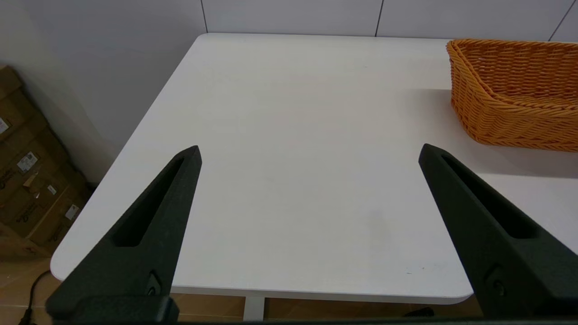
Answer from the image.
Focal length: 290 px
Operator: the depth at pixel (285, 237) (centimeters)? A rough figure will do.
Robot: About 30 cm
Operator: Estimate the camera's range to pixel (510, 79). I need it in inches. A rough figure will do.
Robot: About 19 in
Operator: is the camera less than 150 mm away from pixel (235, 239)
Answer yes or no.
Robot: No
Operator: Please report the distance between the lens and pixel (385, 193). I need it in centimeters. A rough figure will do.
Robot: About 35 cm
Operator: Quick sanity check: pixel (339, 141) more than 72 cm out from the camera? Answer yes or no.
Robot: No
